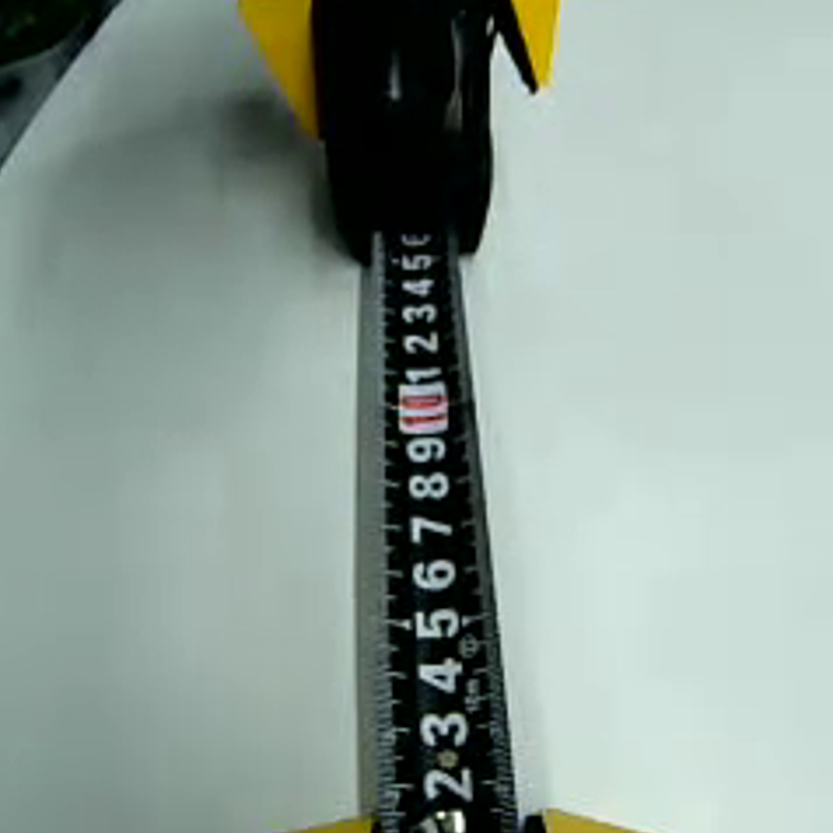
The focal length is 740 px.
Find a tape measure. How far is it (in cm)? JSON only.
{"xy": [442, 806], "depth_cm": 11.5}
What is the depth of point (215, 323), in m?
0.200
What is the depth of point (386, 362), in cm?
18.1
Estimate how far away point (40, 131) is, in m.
0.273
